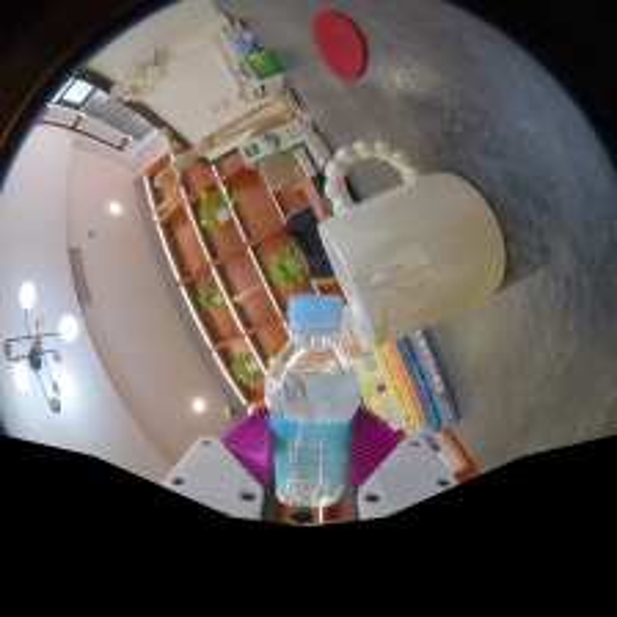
The nearer to the camera, of the wooden shelf near 235,221 and the translucent jug near 420,249, is the translucent jug.
Relative to the camera, the surface at 150,216 sits at a depth of 225 cm.
The surface at 191,345 is at a depth of 242 cm.
